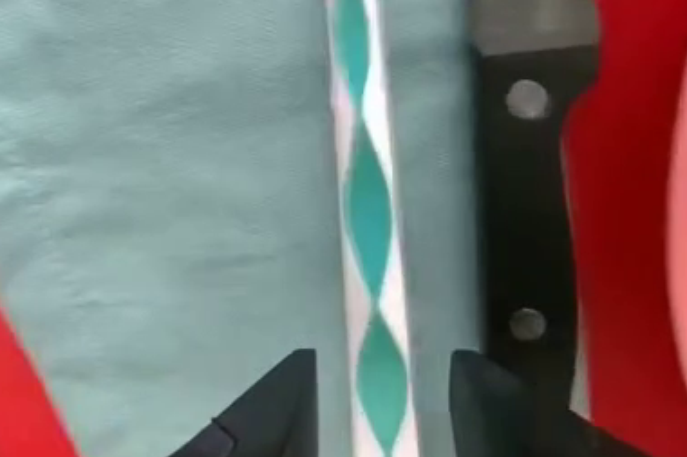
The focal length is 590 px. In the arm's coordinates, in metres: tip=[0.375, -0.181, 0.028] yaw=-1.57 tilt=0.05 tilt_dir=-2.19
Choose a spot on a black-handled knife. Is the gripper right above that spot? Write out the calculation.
Black-handled knife: at (527, 221)
Spot straight below the gripper: (386, 351)
Error right in the picture ≈ 0.024 m
Error up in the picture ≈ 0.029 m
Picture right, in the arm's axes = (cos(yaw), sin(yaw)) = (cos(-1.57), sin(-1.57)) = (0.001, -1.000)
Picture up, in the arm's axes = (-sin(yaw), cos(yaw)) = (1.000, 0.001)
Move = error right × picture right + error up × picture up = 0.024 × (0.001, -1.000) + 0.029 × (1.000, 0.001) = (0.029, -0.024) m
Target = tip + move = (0.375, -0.181) + (0.029, -0.024) = (0.404, -0.205) m
Length of the move = √(0.029² + (-0.024)²) = 0.038 m
Lined up (within 0.02 m)? 0.038 ≥ 0.02, so no
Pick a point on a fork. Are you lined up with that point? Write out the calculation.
Fork: at (367, 221)
Spot straight below the gripper: (386, 351)
Error right in the picture ≈ -0.005 m
Error up in the picture ≈ 0.028 m
Picture right, in the arm's axes = (cos(yaw), sin(yaw)) = (cos(-1.57), sin(-1.57)) = (0.001, -1.000)
Picture up, in the arm's axes = (-sin(yaw), cos(yaw)) = (1.000, 0.001)
Move = error right × picture right + error up × picture up = -0.005 × (0.001, -1.000) + 0.028 × (1.000, 0.001) = (0.028, 0.005) m
Target = tip + move = (0.375, -0.181) + (0.028, 0.005) = (0.403, -0.176) m
Length of the move = √(0.028² + 0.005²) = 0.028 m
Lined up (within 0.02 m)? 0.028 ≥ 0.02, so no
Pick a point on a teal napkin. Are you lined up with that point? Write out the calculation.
Teal napkin: at (134, 185)
Spot straight below the gripper: (386, 351)
Error right in the picture ≈ -0.051 m
Error up in the picture ≈ 0.033 m
Picture right, in the arm's axes = (cos(yaw), sin(yaw)) = (cos(-1.57), sin(-1.57)) = (0.001, -1.000)
Picture up, in the arm's axes = (-sin(yaw), cos(yaw)) = (1.000, 0.001)
Move = error right × picture right + error up × picture up = -0.051 × (0.001, -1.000) + 0.033 × (1.000, 0.001) = (0.033, 0.051) m
Target = tip + move = (0.375, -0.181) + (0.033, 0.051) = (0.408, -0.130) m
Length of the move = √(0.033² + 0.051²) = 0.061 m
Lined up (within 0.02 m)? 0.061 ≥ 0.02, so no
